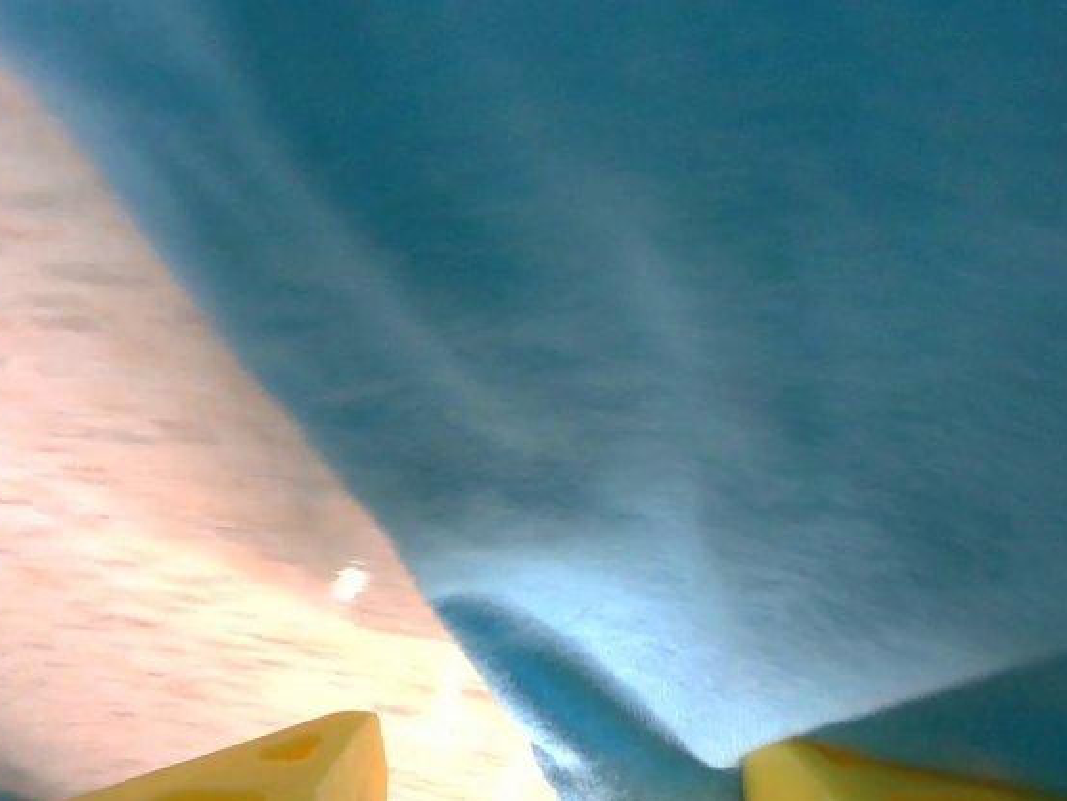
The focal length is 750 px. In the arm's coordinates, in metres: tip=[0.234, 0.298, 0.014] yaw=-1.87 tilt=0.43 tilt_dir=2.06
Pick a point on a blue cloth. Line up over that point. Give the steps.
Blue cloth: at (746, 288)
Where the gripper would land: (567, 746)
Gap right in the image ≈ 0.011 m
Gap up in the image ≈ 0.062 m
Image right, in the arm's axes = (cos(yaw), sin(yaw)) = (cos(-1.87), sin(-1.87)) = (-0.295, -0.956)
Image up, in the arm's axes = (-sin(yaw), cos(yaw)) = (0.956, -0.295)
Move = gap right × image right + gap up × image up = 0.011 × (-0.295, -0.956) + 0.062 × (0.956, -0.295) = (0.056, -0.029) m
Goal = tip + move = (0.234, 0.298) + (0.056, -0.029) = (0.290, 0.269) m
Length of the move = √(0.056² + (-0.029)²) = 0.063 m
Already lined up (within 0.02 m)? 0.063 ≥ 0.02, so no
